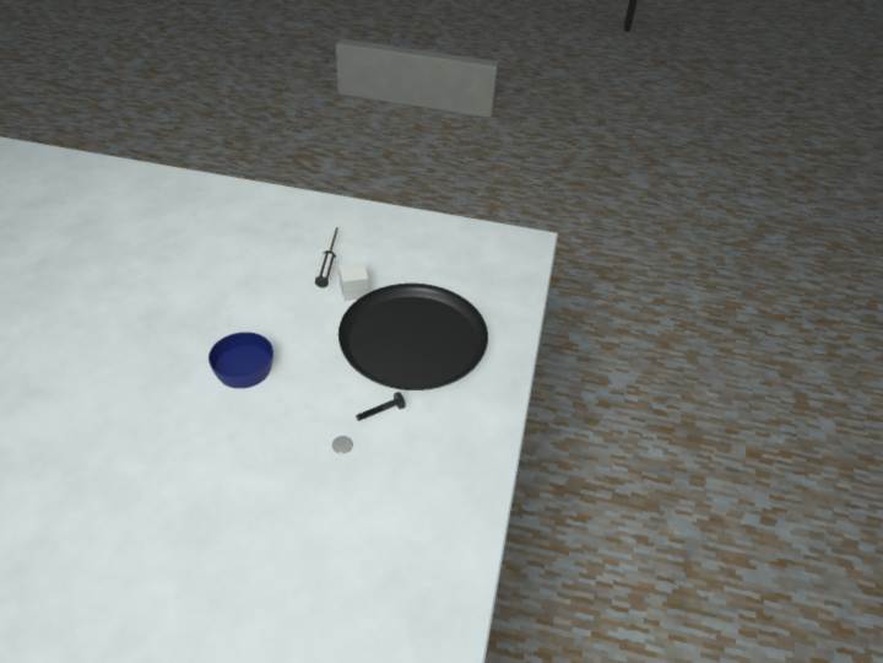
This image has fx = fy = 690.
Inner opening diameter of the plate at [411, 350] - 17.8 centimetres
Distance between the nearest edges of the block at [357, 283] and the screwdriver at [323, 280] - 1.2 centimetres
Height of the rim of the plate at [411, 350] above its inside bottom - 1.2 centimetres
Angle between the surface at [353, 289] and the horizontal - 90 degrees
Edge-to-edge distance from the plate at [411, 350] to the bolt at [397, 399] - 0.5 centimetres
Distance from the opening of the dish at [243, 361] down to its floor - 1.8 centimetres
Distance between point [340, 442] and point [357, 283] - 23.0 centimetres
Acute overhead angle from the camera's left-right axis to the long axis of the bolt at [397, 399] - 31 degrees
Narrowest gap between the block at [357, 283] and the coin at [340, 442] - 21.6 centimetres
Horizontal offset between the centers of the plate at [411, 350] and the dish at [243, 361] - 20.1 centimetres
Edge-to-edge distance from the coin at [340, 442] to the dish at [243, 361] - 11.6 centimetres
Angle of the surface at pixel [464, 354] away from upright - 90 degrees
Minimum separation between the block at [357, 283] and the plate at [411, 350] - 0.7 centimetres
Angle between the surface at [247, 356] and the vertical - 90 degrees
